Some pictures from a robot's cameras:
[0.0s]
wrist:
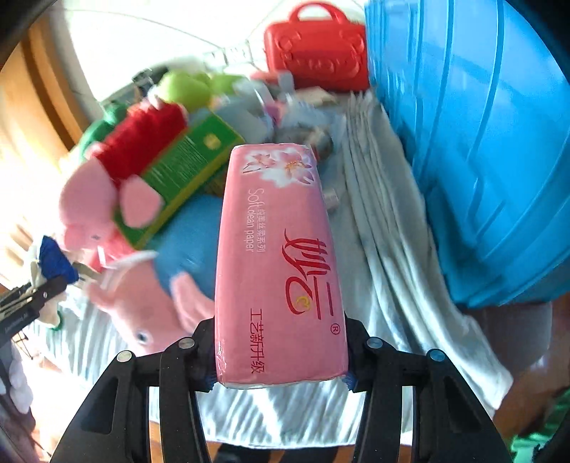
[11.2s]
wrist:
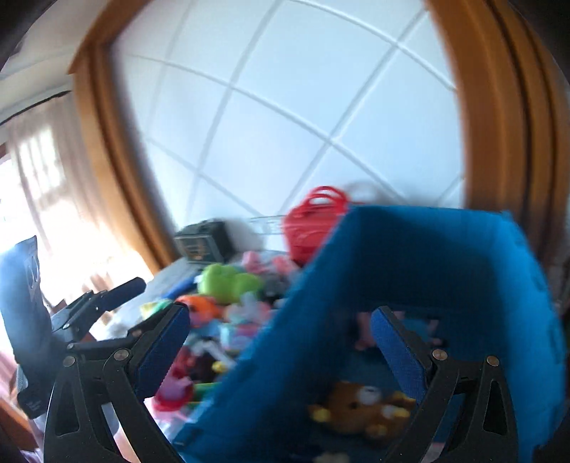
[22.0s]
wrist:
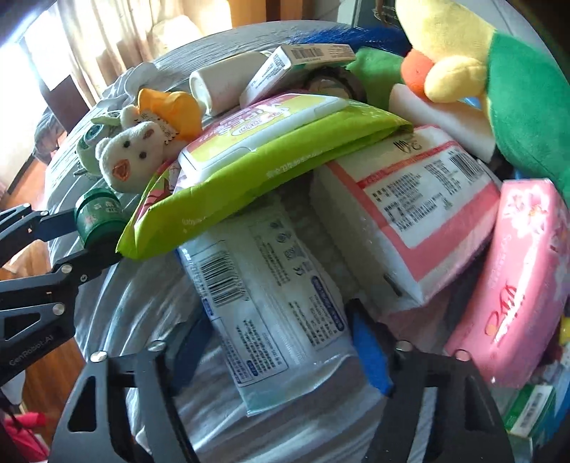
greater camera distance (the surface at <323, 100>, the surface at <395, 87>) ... the surface at <395, 87>
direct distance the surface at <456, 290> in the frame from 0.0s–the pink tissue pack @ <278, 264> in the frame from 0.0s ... 0.211 metres
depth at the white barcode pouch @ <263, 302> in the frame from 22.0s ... 0.103 metres
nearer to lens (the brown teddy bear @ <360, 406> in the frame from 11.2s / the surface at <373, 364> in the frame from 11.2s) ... the brown teddy bear @ <360, 406> in the frame from 11.2s
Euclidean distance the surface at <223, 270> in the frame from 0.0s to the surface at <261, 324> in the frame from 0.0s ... 0.026 metres
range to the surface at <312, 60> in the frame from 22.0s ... 0.117 metres
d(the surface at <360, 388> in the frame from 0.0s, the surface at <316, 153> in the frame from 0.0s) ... 0.316 metres
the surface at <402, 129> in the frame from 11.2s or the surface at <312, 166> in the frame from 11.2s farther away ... the surface at <312, 166> in the frame from 11.2s
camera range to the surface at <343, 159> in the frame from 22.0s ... 0.100 metres
